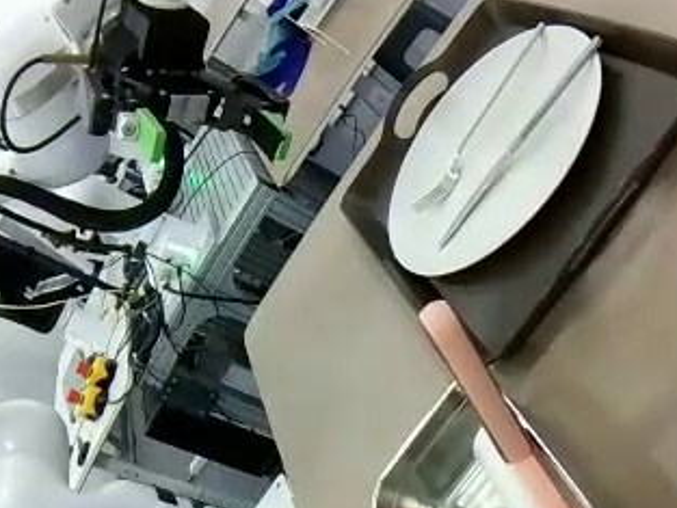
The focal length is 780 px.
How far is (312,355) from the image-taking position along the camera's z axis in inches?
32.06

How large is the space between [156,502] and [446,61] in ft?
1.932

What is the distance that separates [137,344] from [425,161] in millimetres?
1494

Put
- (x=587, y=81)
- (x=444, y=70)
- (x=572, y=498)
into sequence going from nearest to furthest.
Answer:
(x=572, y=498), (x=587, y=81), (x=444, y=70)

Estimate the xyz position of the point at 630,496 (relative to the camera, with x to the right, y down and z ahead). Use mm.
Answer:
(164, 133, 404)

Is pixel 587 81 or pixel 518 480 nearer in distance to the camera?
pixel 518 480

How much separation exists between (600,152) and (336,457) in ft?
1.137

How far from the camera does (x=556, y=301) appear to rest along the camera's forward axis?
53.6 centimetres

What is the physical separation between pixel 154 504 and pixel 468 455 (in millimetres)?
465

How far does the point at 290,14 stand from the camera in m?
2.234

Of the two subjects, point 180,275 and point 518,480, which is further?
point 180,275

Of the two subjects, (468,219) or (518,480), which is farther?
(468,219)

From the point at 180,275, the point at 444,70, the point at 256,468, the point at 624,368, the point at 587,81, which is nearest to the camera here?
the point at 624,368

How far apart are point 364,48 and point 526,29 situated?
1.053 meters

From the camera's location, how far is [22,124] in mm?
626

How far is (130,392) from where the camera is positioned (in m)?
2.015

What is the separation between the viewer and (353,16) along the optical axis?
190.4 cm

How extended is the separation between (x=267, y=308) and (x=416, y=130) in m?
0.299

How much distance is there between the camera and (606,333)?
483 mm

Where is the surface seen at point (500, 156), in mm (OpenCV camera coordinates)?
(137, -85, 660)

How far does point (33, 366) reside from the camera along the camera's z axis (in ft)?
14.177

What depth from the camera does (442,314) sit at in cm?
36.2

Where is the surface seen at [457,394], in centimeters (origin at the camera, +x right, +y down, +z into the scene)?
(7.7, 9.0, 49.7)
